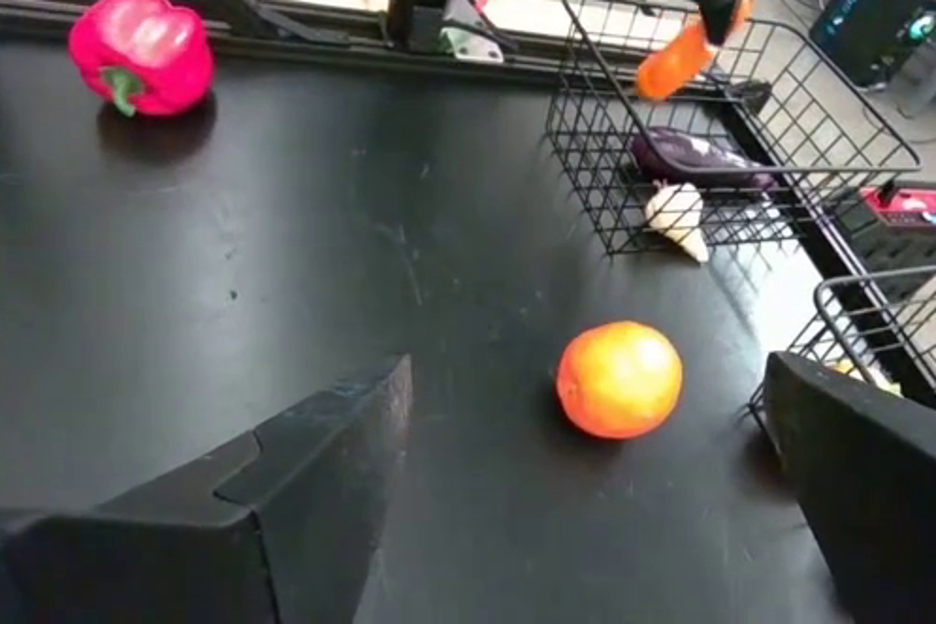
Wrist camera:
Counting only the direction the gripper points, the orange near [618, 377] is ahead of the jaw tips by 224 mm.
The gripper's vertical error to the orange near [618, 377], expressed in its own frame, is 126 mm down.
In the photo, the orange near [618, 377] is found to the right of the gripper.
